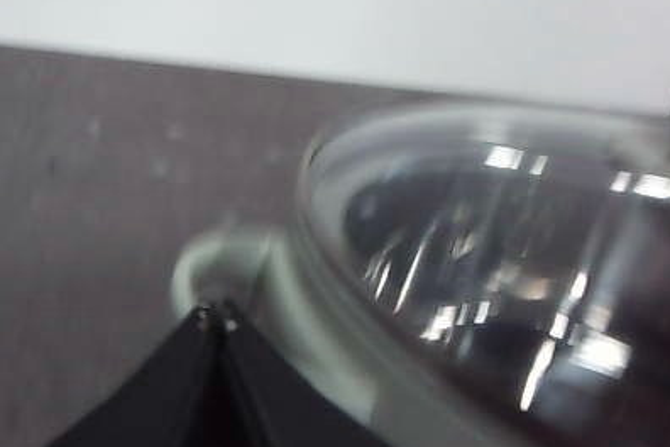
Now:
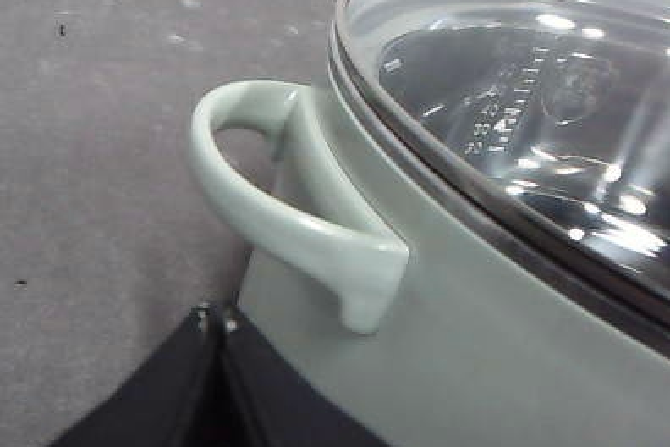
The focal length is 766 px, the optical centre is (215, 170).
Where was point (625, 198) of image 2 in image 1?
[587, 318]
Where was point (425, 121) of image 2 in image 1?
[387, 256]
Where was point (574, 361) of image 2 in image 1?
out of view
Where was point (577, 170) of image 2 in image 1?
[540, 291]
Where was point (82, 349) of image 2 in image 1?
out of view
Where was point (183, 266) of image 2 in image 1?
hidden
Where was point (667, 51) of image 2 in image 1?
[610, 189]
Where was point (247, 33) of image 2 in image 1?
[228, 161]
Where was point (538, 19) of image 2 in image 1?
[488, 160]
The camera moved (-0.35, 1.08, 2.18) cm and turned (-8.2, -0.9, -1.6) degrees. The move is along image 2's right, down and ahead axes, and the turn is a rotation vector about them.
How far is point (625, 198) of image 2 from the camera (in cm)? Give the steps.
Same point in image 1: (587, 318)
Lens distortion: small
With the camera's turn undone = (587, 318) rotated by (8.2, 0.9, 1.6) degrees = (592, 218)
Disparity in x = 592 - 625 = -33 px
Pixels from centre = 592 - 215 = 377 px
Depth = (focal length * move right - pixels from centre * move ahead) / disparity = (766 * (-0.35) - 377 * 2.18) / (-33) = (-268.1 - 821.86) / (-33) = -1089.96 / (-33) = 33.0 cm
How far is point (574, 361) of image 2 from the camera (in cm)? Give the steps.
Same point in image 1: out of view, so can't triangulate
Depth ≈ 15.2 cm
